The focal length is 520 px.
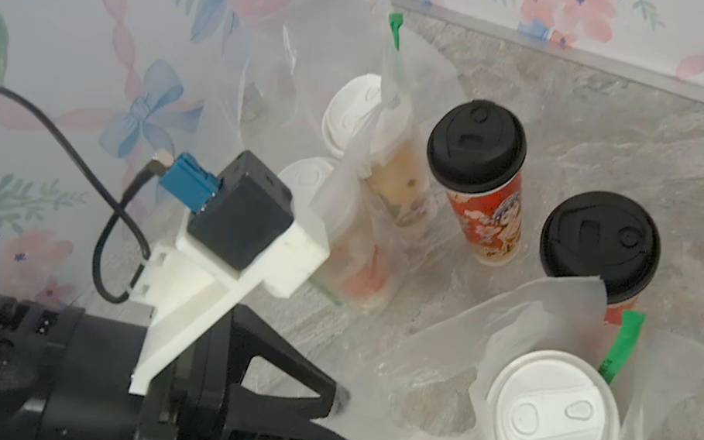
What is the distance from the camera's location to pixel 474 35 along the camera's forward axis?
78.2 centimetres

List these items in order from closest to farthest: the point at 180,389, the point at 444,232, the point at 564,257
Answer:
the point at 180,389, the point at 564,257, the point at 444,232

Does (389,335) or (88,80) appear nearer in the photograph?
(389,335)

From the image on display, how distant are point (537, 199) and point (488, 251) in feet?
0.36

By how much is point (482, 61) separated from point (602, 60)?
167 millimetres

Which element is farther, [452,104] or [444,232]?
[452,104]

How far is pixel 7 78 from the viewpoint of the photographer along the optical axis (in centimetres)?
69.6

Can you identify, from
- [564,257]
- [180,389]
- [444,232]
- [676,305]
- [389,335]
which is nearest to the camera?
[180,389]

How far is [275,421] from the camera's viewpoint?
24.0cm

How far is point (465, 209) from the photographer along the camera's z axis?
0.49 metres

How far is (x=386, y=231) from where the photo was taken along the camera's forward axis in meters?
0.60

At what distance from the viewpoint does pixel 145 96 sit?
2.692 feet

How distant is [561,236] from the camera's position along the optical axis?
1.246 feet

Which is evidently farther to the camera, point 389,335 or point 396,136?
point 389,335

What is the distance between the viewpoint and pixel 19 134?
722 mm

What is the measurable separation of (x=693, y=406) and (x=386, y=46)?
1.426 ft

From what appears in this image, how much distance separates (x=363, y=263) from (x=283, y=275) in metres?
0.32

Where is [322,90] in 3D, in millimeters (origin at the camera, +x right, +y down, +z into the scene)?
(-23, -114, 522)

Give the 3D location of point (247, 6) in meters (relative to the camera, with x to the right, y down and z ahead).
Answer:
(-0.152, -0.308, 0.887)

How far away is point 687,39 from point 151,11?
698mm

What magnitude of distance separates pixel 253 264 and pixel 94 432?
3.55 inches

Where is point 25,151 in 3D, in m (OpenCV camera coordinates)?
(-0.389, -0.074, 0.734)

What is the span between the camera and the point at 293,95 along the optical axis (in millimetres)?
509
